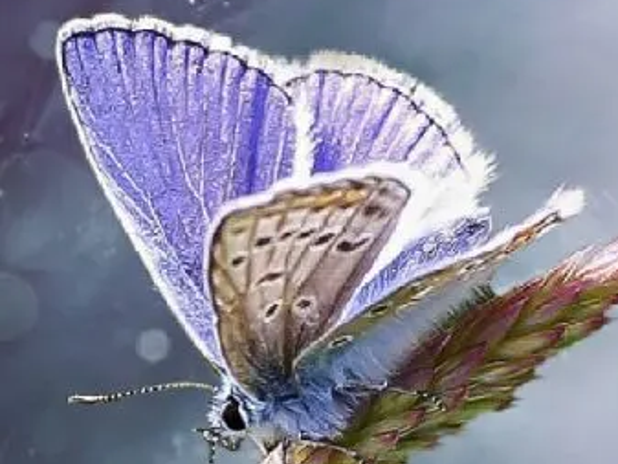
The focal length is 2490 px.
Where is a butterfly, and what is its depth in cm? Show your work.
Location: (281, 209)
Edges: (94, 19), (409, 345)
Size in the image = √((409 - 94)² + (345 - 19)²) = 453 px
Actual size ≈ 1.9 cm
Depth = focal length · actual size / size in the image = 2490 · 1.9 / 453 = 10.4 cm
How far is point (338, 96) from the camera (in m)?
0.107
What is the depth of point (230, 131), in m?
0.104
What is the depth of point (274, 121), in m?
0.105
